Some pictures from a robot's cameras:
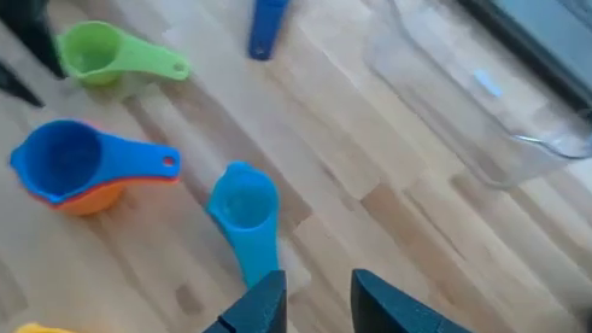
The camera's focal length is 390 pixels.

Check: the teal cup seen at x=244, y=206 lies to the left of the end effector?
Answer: Yes
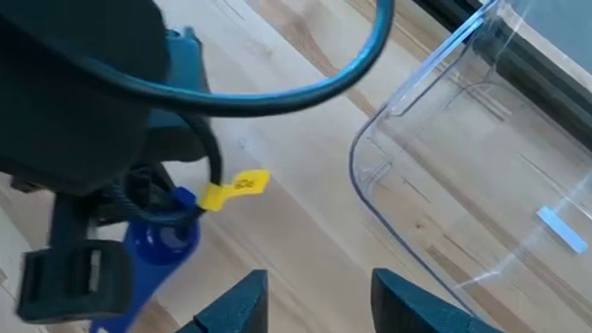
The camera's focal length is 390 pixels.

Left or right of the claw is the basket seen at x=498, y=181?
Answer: Right, I think.
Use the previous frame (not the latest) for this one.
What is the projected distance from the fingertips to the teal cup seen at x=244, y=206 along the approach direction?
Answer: Roughly 27.6 cm.
